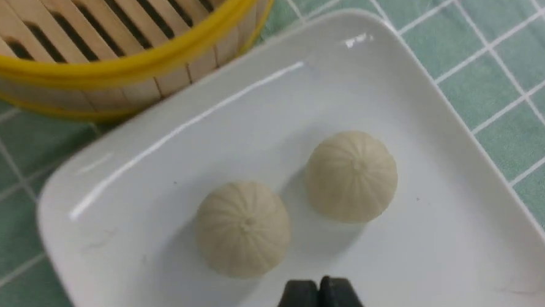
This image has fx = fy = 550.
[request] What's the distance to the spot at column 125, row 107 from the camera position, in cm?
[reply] ~31.5 centimetres
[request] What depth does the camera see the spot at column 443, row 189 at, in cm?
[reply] ~33.9 centimetres
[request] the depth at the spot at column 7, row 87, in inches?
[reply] ~11.5 inches
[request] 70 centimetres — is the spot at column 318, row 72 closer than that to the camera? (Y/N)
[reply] Y
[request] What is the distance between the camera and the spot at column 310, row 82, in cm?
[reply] ~34.9 centimetres
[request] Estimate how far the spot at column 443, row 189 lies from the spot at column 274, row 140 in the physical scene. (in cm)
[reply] ~10.9 centimetres
